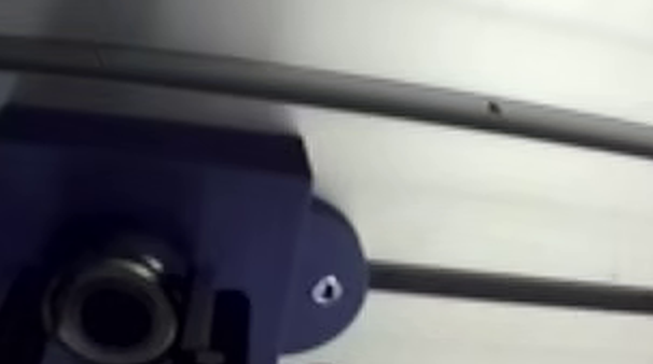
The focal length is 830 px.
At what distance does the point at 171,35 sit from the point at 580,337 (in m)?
0.150

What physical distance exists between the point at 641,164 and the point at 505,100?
4.4 centimetres

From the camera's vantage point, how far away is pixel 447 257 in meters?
0.225

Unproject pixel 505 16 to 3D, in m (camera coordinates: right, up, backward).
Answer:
(0.044, 0.041, -0.198)

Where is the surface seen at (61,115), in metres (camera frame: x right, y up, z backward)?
(-0.063, 0.016, -0.190)

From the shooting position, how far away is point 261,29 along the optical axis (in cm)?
19.2

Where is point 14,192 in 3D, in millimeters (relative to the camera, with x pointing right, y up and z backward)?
(-70, -2, -175)

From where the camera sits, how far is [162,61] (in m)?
0.198

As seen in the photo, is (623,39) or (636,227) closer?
(623,39)

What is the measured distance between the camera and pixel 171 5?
0.187 meters

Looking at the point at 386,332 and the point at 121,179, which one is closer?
the point at 121,179

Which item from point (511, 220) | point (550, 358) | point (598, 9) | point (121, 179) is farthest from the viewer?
point (550, 358)

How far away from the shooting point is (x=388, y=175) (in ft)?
0.697

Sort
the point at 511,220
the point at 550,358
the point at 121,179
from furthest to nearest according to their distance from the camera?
the point at 550,358
the point at 511,220
the point at 121,179

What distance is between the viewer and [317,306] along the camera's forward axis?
21.4 cm

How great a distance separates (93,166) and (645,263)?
16.0 centimetres

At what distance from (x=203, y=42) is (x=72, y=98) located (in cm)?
3.5

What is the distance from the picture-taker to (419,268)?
0.233 metres

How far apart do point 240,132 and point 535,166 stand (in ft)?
0.259

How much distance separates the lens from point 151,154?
0.180 metres

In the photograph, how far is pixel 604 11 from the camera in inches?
7.89

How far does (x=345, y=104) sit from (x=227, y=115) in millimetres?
30
